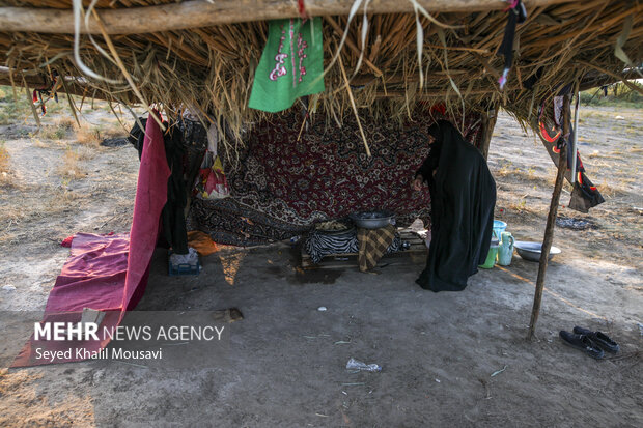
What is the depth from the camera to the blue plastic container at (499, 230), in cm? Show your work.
Edges: (498, 219), (498, 240)
Real span across the line of sight ~ 25.6 cm
Apparent span = 240 - 219 = 21 px
Focal length ~ 400 px
Distance = focal length * real span / apparent span = 400 * 25.6 / 21 = 487.6 cm
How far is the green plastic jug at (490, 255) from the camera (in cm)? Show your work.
Edges: (498, 239), (484, 269)
Real span across the line of sight ~ 38.5 cm
Apparent span = sqrt((498 - 484)**2 + (269 - 239)**2) = 33 px
Distance = focal length * real span / apparent span = 400 * 38.5 / 33 = 466.7 cm
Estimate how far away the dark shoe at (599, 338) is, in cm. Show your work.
Edges: (576, 326), (619, 351)
Real span across the line of sight ~ 41.1 cm
Apparent span = sqrt((619 - 576)**2 + (351 - 326)**2) = 50 px
Distance = focal length * real span / apparent span = 400 * 41.1 / 50 = 328.8 cm
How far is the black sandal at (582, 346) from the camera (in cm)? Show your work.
Edges: (560, 331), (604, 354)
Real span across the line of sight ~ 41.4 cm
Apparent span = sqrt((604 - 560)**2 + (354 - 331)**2) = 50 px
Distance = focal length * real span / apparent span = 400 * 41.4 / 50 = 331.2 cm
